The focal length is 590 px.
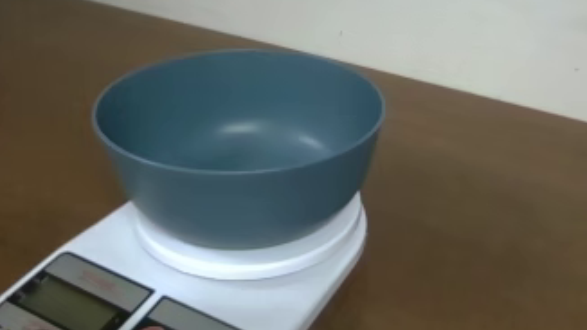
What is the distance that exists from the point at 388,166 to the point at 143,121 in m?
0.207

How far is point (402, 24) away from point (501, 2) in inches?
4.40

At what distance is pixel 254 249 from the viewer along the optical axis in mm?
330

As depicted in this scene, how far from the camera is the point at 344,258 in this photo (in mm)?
352

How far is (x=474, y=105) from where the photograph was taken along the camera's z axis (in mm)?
601

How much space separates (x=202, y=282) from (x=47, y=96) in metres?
0.346

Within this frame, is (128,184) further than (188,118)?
No

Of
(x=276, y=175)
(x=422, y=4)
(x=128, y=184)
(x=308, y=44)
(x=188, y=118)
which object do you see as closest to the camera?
(x=276, y=175)

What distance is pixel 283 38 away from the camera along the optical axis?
727 mm

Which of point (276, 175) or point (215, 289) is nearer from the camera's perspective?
point (276, 175)

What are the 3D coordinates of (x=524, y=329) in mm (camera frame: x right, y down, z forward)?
(137, 97, 334)

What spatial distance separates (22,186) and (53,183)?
0.068 feet

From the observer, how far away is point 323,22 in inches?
27.07

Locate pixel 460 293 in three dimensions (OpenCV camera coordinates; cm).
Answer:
(10.5, 8.0, 36.0)

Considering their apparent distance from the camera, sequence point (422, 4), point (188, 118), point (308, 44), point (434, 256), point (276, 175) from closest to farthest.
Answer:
point (276, 175) → point (434, 256) → point (188, 118) → point (422, 4) → point (308, 44)

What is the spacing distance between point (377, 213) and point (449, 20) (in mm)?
277

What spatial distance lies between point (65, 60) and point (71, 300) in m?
0.419

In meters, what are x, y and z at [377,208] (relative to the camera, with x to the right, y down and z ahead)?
(0.064, 0.032, 0.439)

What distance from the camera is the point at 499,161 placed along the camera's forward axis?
1.644ft

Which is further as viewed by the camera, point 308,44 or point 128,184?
point 308,44

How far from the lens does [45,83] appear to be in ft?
2.025

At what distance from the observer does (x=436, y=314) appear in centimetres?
34.4

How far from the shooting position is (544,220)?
16.81 inches
